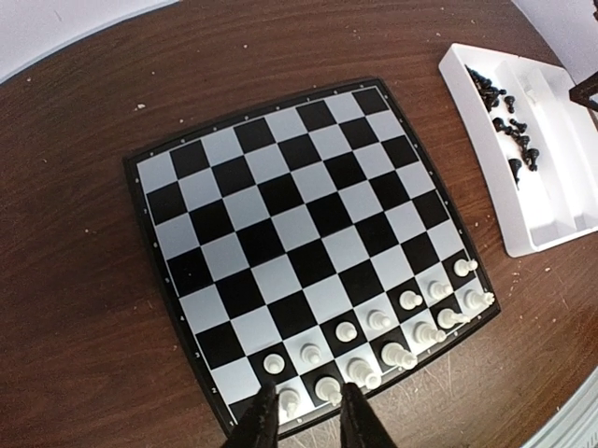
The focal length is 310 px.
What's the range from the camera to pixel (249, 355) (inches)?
9.2
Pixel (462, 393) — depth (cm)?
26.1
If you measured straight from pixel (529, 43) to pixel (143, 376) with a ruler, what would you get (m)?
0.769
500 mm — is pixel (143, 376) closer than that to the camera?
Yes
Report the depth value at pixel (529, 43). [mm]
420
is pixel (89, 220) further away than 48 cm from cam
No
